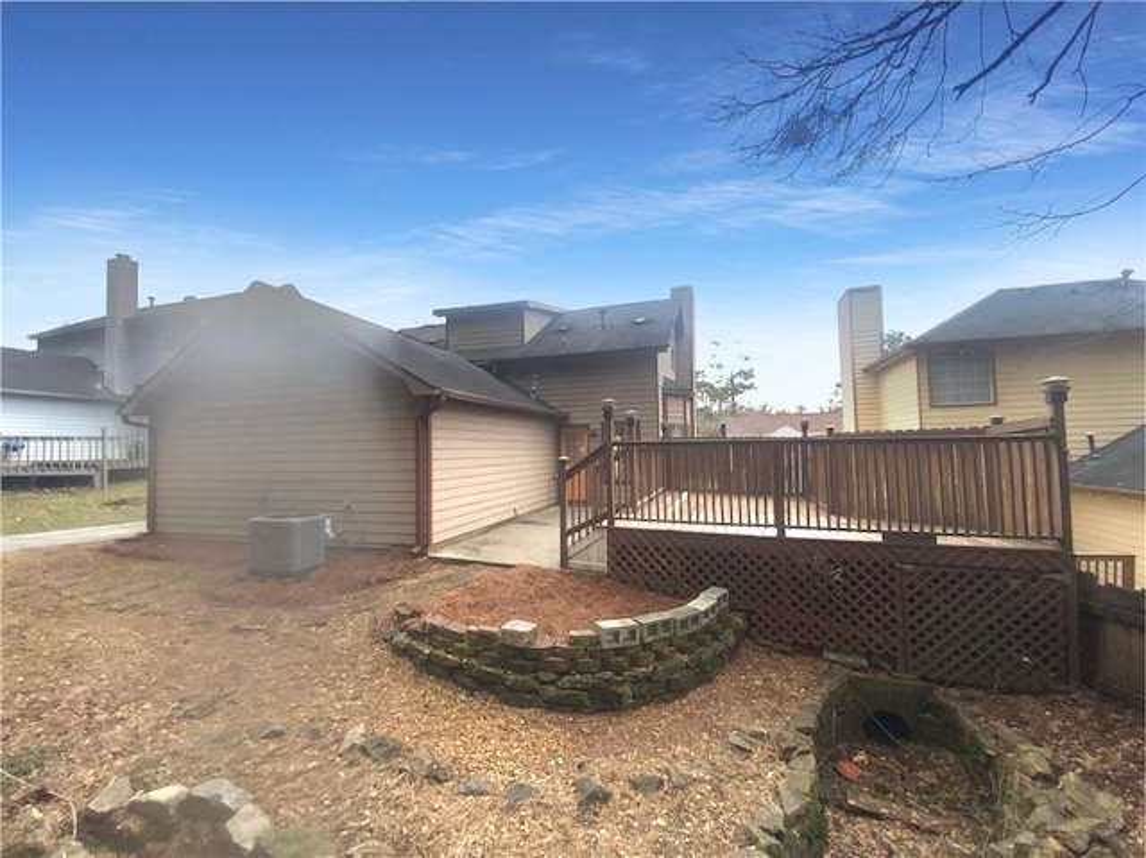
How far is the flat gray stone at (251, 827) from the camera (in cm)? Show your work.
Edge pixels: (232, 844), (265, 812)
Real size ≈ 24.5 cm
Apparent size = √((265 - 232)² + (844 - 812)²) = 46 px
Focal length ≈ 490 px
Depth = focal length · real size / apparent size = 490 · 24.5 / 46 = 261.0 cm
